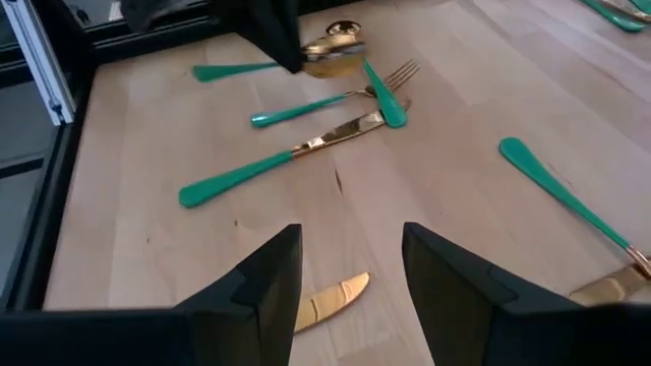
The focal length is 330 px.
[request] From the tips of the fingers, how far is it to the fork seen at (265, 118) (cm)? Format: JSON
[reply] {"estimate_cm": 23.8}
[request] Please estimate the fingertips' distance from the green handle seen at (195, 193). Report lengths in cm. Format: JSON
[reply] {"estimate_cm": 20.1}
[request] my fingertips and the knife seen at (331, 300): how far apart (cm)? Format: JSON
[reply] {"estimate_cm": 11.7}
